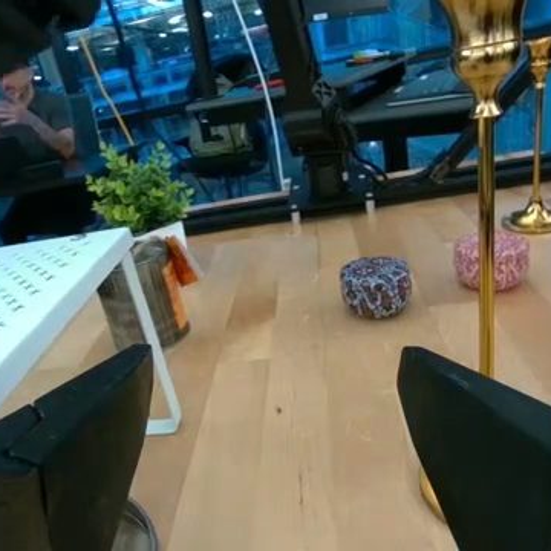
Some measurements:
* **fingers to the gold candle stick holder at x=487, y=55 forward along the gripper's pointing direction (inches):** 4.4
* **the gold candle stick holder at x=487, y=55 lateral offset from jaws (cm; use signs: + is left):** -9.0
